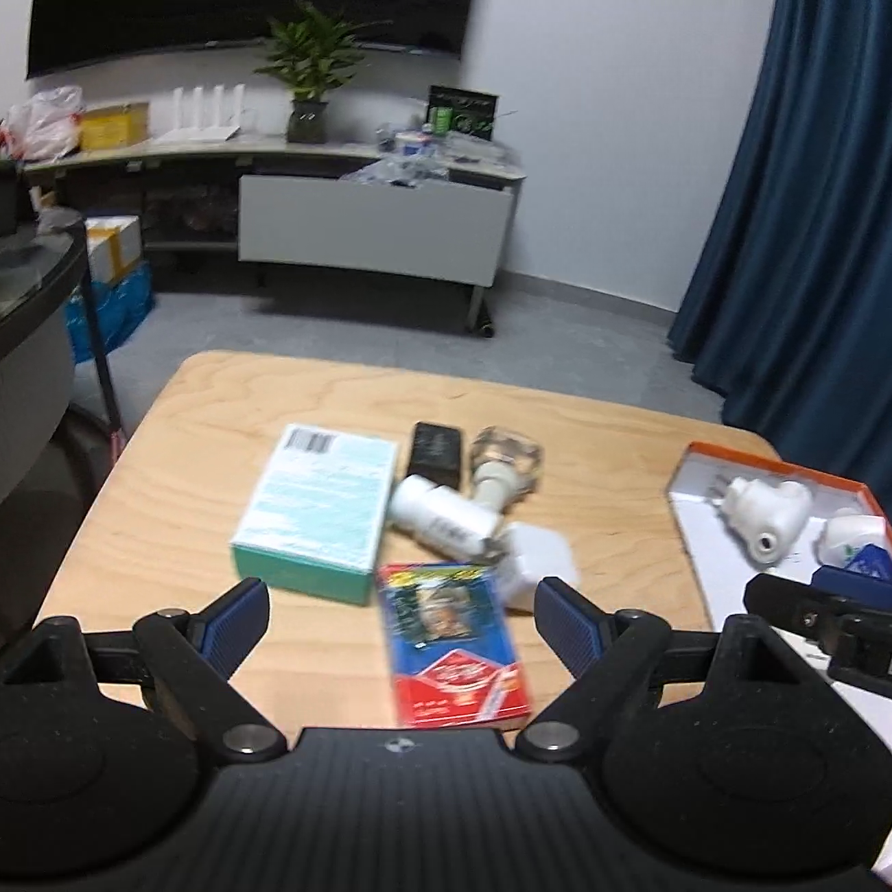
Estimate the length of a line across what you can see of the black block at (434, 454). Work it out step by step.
Actual size ≈ 3.2 cm
Endpoints: (410, 449), (462, 460)
Size in pixels = √((462 − 410)² + (460 − 449)²) = 53 px
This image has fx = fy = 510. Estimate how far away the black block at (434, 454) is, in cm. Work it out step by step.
Depth = focal length × actual size ÷ size in pixels = 510 × 3.2 ÷ 53 = 30.8 cm
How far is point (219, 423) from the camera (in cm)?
33.9
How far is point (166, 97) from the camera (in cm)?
113.3
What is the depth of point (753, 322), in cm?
115.6
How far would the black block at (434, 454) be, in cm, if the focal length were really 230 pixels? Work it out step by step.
Depth = focal length × actual size ÷ size in pixels = 230 × 3.2 ÷ 53 = 13.9 cm
